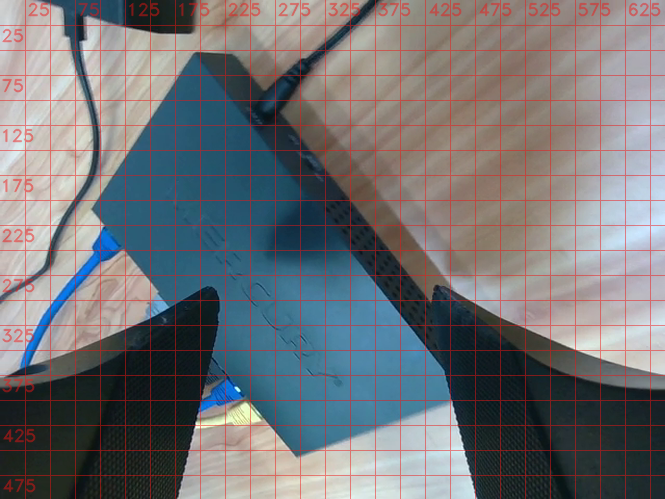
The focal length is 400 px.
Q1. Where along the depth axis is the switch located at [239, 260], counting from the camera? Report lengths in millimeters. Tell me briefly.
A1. The z-distance from the camera to the switch located at [239, 260] is 168 millimeters.

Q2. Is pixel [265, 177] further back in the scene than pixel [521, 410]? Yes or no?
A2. Yes

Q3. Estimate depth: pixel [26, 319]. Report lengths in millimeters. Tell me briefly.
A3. Looking through the camera, pixel [26, 319] is about 310 millimeters away.

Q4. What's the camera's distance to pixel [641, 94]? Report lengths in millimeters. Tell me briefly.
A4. The range from the camera to pixel [641, 94] is 116 millimeters.

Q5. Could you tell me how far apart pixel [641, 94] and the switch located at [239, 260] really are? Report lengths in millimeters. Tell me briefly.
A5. The direct distance between pixel [641, 94] and the switch located at [239, 260] works out to 147 millimeters.

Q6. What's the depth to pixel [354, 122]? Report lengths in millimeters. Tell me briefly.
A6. Pixel [354, 122] appears at a camera distance of 152 millimeters.

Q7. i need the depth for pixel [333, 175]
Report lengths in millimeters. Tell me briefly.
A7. In camera coordinates, pixel [333, 175] has a depth of 164 millimeters.

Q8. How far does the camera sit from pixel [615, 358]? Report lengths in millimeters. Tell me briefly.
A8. Pixel [615, 358] appears at a camera distance of 145 millimeters.

